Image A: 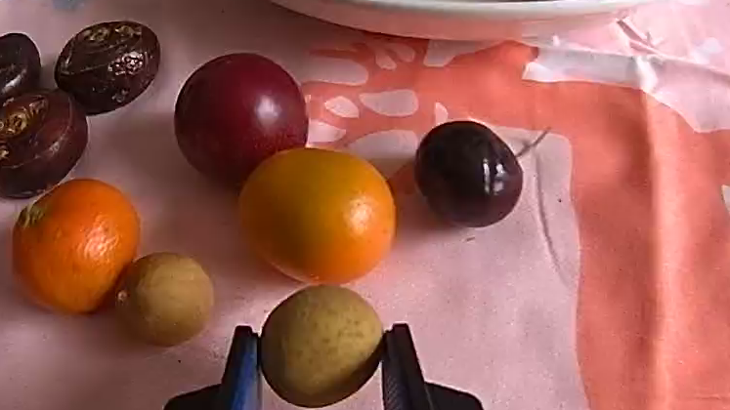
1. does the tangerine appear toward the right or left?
Left.
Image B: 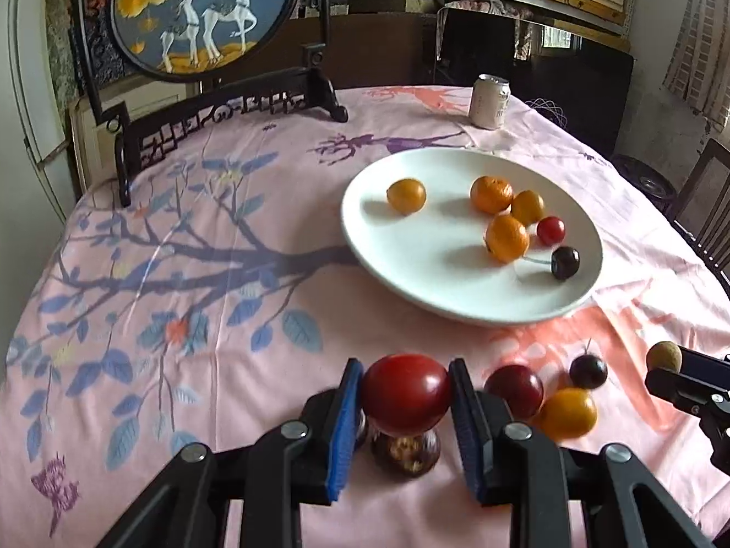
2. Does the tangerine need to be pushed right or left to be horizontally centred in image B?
Left.
